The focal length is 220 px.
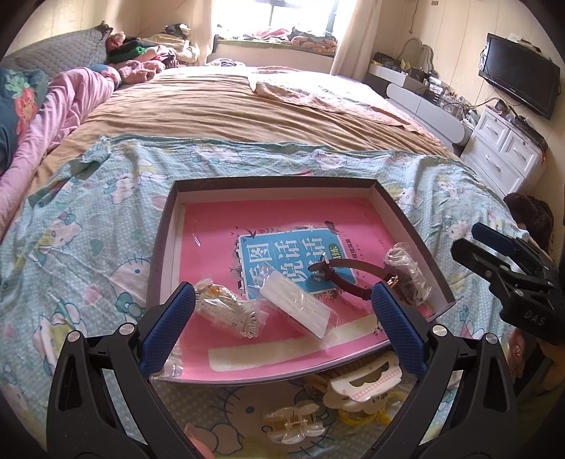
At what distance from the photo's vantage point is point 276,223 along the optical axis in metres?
0.273

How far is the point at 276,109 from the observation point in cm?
58.4

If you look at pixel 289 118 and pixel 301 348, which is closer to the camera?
pixel 301 348

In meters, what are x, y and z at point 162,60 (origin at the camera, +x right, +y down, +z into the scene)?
(-0.992, -1.364, 1.199)

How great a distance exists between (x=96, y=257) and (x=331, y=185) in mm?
340

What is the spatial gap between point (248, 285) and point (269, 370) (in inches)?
3.36

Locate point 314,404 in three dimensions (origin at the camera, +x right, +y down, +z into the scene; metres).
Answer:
(0.024, 0.131, 0.118)

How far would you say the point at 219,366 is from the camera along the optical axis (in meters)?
0.148

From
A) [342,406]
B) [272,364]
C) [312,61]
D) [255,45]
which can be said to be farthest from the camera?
[312,61]

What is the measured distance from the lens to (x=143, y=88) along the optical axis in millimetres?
776

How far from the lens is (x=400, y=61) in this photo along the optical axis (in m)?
1.895

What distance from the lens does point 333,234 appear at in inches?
10.70

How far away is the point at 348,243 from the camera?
264 mm

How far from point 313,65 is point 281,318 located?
9.411 feet

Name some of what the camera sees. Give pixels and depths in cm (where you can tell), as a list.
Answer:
- shallow dark tray [275,184]: 29.0 cm
- white dresser [505,148]
- flat clear packet [297,307]
- brown-strapped watch [348,279]: 22.9 cm

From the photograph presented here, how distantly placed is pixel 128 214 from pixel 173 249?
10.4 centimetres

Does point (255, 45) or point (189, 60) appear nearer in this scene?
point (189, 60)

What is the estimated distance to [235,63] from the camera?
6.146ft
